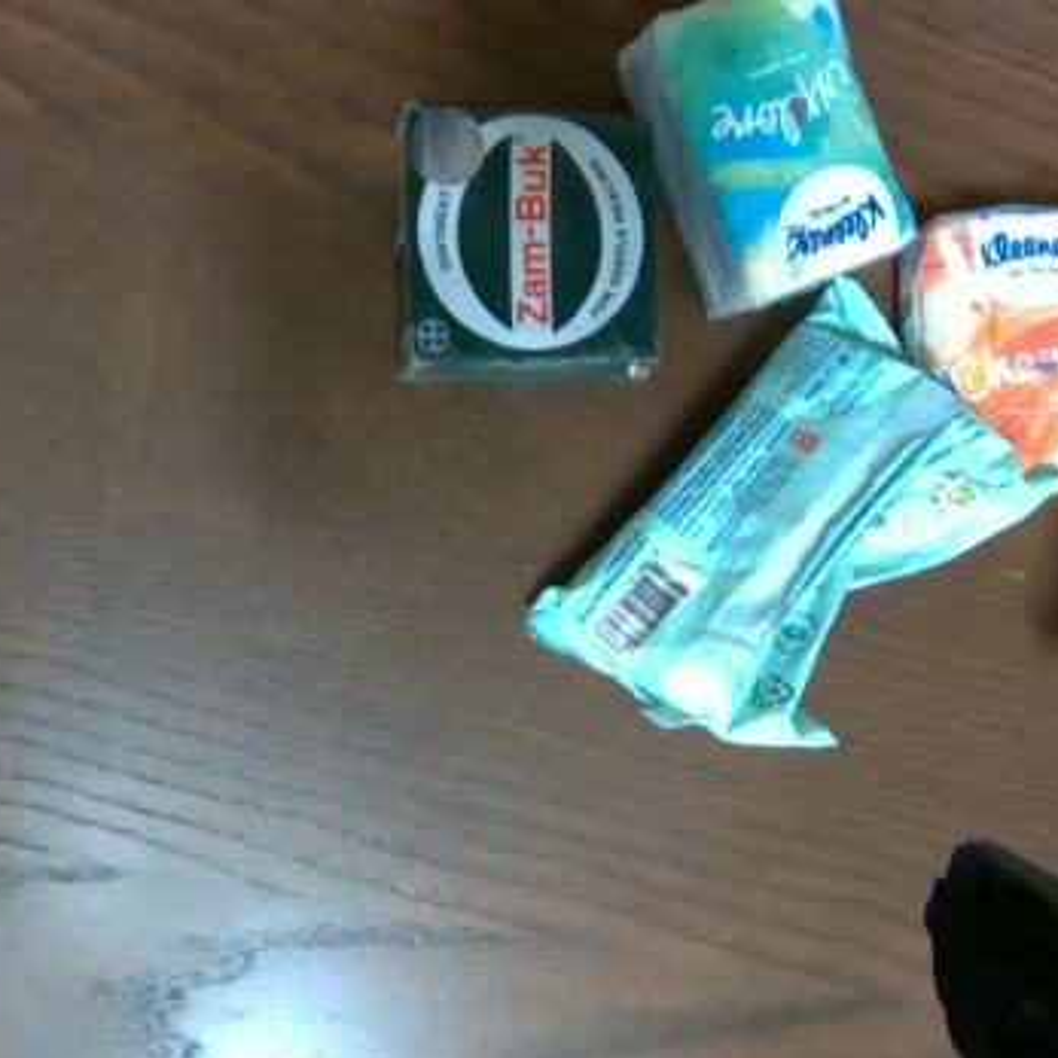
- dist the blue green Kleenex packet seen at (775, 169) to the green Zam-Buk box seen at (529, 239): 2.4 inches
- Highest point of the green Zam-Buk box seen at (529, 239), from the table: 1.1 inches
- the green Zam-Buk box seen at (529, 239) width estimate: 2.4 inches
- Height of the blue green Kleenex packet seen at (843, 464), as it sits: 1.7 inches
